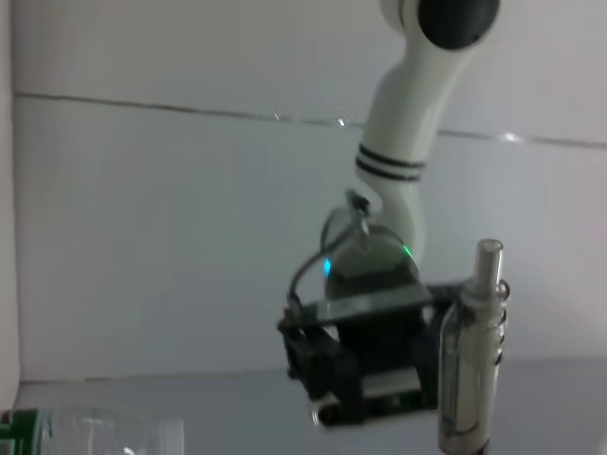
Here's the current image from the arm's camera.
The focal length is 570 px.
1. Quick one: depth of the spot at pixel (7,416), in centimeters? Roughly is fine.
38 cm
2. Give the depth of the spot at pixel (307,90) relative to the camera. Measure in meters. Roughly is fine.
0.77 m
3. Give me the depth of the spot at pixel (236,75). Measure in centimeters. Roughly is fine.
74 cm
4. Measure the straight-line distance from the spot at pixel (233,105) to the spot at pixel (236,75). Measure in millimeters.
39 mm
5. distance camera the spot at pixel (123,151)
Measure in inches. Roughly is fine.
29 in
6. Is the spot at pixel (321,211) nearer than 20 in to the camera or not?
nope
